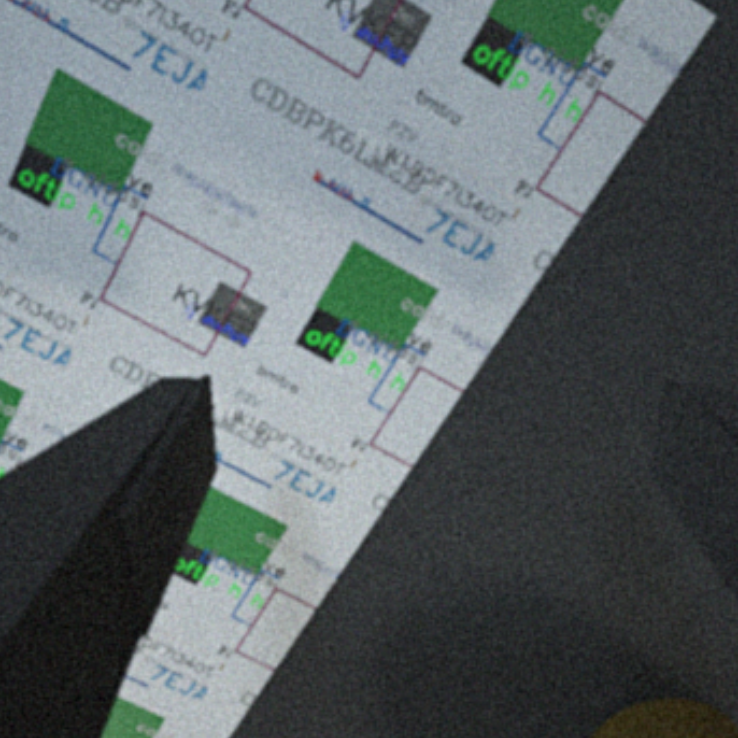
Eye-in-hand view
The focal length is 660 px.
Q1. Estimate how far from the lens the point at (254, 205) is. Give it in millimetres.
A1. 142mm

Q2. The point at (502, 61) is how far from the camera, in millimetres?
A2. 130mm

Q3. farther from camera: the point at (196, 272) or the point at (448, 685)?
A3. The point at (448, 685)

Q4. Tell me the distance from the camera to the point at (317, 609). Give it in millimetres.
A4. 181mm

